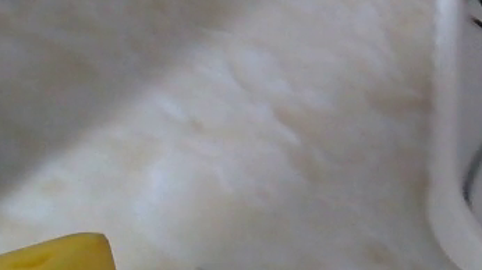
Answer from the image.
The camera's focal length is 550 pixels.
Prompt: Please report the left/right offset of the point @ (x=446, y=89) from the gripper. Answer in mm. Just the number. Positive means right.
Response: 64

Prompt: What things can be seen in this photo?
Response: Mottled cream surface, yellow rounded object, white-rimmed object with dark lines

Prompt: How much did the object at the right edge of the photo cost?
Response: Can't tell from a photo

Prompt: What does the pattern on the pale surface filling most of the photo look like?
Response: It has soft, uneven cream and white streaks and patches.

